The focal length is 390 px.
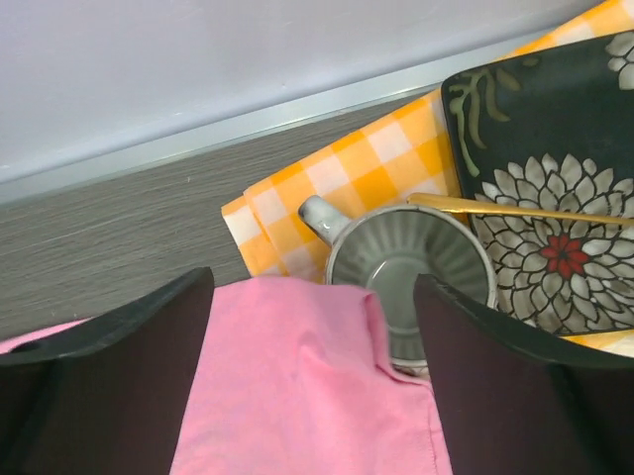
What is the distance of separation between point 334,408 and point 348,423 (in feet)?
0.04

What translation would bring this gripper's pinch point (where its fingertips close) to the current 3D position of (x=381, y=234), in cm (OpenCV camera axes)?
(4.1, -2.0, 8.3)

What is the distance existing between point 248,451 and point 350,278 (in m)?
0.14

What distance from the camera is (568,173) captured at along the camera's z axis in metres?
0.26

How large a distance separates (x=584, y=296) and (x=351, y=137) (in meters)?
0.19

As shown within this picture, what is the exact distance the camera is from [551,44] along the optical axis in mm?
283

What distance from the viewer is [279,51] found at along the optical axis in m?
0.29

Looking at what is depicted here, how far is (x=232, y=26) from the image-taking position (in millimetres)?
256

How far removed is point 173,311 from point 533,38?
336mm

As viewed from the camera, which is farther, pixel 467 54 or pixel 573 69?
pixel 467 54

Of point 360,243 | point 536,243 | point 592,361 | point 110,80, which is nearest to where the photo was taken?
point 592,361

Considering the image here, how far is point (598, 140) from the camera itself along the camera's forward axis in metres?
0.26

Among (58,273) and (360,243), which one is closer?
(360,243)

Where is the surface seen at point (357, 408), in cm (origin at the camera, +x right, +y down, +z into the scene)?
(2.5, 11.2, 25.3)

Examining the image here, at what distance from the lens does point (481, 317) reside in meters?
0.10

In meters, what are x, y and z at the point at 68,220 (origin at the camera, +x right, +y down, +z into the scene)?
(-0.219, -0.015, 0.337)

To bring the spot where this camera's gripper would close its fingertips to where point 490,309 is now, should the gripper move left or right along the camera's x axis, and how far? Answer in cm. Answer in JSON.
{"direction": "right", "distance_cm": 5.0}

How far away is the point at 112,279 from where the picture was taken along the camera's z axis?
1.040 feet

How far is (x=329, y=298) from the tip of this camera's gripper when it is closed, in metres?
0.12

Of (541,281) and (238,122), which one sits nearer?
(541,281)

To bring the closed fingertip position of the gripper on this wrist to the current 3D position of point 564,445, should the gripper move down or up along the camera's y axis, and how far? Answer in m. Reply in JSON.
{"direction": "down", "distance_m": 0.017}

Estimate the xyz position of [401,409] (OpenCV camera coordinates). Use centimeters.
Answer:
(5.3, 11.0, 24.7)

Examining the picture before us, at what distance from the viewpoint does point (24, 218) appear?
346 mm

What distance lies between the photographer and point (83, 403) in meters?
0.07

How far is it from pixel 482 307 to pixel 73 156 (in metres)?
0.38

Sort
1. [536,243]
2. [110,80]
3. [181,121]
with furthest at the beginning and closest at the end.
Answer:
[181,121] > [110,80] > [536,243]

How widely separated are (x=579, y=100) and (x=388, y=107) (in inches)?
5.26
